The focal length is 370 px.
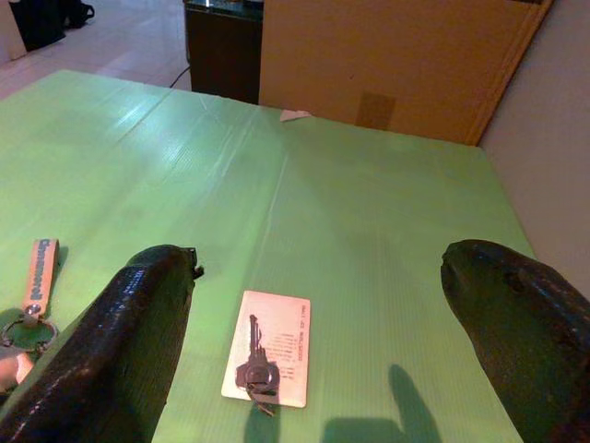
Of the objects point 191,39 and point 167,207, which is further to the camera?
point 191,39

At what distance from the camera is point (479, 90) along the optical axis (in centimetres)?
48.2

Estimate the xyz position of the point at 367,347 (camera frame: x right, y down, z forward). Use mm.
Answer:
(52, 89, 260)

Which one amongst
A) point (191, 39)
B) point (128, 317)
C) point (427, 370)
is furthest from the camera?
point (191, 39)

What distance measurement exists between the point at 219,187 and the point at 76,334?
1.062ft

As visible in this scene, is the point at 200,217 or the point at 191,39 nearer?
the point at 200,217

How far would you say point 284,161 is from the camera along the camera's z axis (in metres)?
0.433

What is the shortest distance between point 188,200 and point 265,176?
0.090 m

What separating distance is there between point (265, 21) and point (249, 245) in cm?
31.1

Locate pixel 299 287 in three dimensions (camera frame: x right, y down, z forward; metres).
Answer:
(0.005, 0.053, 0.293)

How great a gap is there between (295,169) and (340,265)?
14.8 cm

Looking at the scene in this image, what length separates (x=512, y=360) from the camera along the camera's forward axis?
0.245 ft

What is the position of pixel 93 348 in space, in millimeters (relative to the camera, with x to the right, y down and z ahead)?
(-31, 20, 58)

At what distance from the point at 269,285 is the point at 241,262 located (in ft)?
0.107

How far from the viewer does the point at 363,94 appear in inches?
19.84

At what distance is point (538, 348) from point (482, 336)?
0.018 metres

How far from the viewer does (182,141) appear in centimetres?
43.9

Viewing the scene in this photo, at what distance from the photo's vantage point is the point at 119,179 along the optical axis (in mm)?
367

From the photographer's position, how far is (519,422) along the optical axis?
74 mm

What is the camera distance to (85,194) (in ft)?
1.125

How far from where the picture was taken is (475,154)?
1.659 ft

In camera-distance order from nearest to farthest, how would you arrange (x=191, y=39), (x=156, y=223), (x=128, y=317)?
(x=128, y=317), (x=156, y=223), (x=191, y=39)

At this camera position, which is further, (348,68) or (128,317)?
(348,68)
